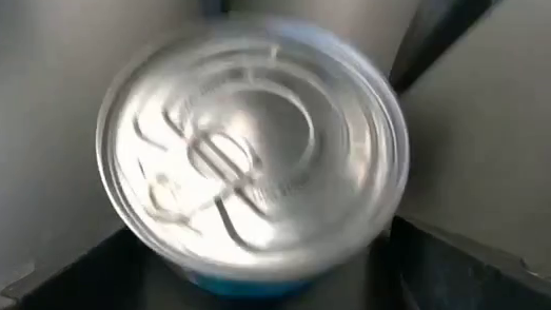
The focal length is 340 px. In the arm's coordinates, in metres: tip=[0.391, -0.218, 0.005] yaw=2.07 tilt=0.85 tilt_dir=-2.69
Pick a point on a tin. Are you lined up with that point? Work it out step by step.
Tin: at (253, 150)
Spot straight below the gripper: (266, 229)
Gap right in the picture ≈ -0.007 m
Gap up in the picture ≈ 0.011 m
Picture right, in the arm's axes = (cos(yaw), sin(yaw)) = (cos(2.07), sin(2.07)) = (-0.479, 0.878)
Picture up, in the arm's axes = (-sin(yaw), cos(yaw)) = (-0.878, -0.479)
Move = gap right × picture right + gap up × picture up = -0.007 × (-0.479, 0.878) + 0.011 × (-0.878, -0.479) = (-0.006, -0.011) m
Target = tip + move = (0.391, -0.218) + (-0.006, -0.011) = (0.385, -0.229) m
Distance to move = √((-0.006)² + (-0.011)²) = 0.013 m
Lined up (within 0.02 m)? 0.013 < 0.02, so yes
